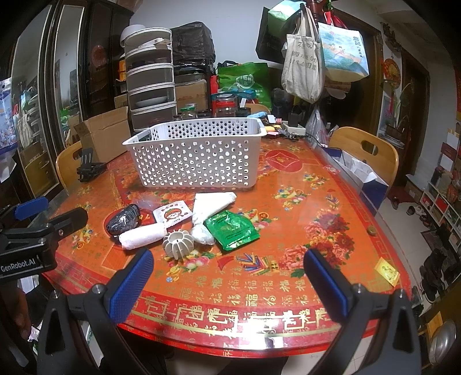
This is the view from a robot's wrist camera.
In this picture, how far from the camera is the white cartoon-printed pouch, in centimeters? around 30.4 cm
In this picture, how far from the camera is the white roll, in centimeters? around 24.0 cm
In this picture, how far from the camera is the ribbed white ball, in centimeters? around 22.1 cm
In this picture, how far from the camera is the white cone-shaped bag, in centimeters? around 30.1 cm
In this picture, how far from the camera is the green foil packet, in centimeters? around 26.5 cm
